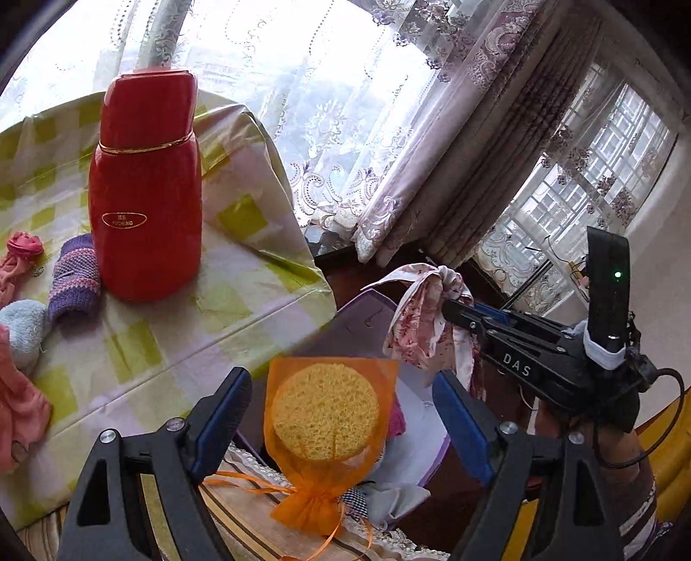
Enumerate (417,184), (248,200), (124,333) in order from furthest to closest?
(417,184) → (248,200) → (124,333)

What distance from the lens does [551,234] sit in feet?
4.372

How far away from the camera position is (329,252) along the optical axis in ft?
4.329

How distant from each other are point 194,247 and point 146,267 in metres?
0.065

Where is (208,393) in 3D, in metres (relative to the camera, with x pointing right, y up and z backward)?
(-0.119, -0.087, -0.208)

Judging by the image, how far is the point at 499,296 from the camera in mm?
1860

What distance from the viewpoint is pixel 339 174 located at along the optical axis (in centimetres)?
103.0

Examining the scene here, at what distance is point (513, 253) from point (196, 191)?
6.486 ft

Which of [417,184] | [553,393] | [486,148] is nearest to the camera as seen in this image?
[553,393]

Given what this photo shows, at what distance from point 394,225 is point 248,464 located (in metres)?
1.164

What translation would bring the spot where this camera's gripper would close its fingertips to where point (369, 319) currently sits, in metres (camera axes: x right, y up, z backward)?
(0.052, -0.005, -0.348)

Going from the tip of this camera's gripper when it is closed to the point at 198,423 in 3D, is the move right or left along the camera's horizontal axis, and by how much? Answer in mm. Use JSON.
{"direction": "left", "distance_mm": 45}

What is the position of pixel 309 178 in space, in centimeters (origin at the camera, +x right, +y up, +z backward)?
(-11.2, 42.7, -88.6)

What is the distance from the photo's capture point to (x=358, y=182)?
1147 mm

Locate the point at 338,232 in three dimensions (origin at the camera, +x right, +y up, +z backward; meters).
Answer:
(-0.011, 0.341, -1.374)

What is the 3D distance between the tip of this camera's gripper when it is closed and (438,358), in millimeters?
117

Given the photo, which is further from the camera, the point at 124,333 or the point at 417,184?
the point at 417,184

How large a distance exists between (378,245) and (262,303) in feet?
3.372

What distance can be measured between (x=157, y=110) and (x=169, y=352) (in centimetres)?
21.6

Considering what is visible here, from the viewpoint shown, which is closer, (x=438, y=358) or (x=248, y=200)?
(x=438, y=358)

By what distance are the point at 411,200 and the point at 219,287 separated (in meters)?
1.004

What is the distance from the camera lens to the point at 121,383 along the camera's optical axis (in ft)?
0.562

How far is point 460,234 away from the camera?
153.4 centimetres

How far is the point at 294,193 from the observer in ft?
3.049

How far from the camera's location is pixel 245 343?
0.838 feet

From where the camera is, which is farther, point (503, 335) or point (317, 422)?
point (503, 335)

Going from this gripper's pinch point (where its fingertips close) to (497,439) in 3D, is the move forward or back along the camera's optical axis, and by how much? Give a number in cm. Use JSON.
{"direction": "back", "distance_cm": 6.7}
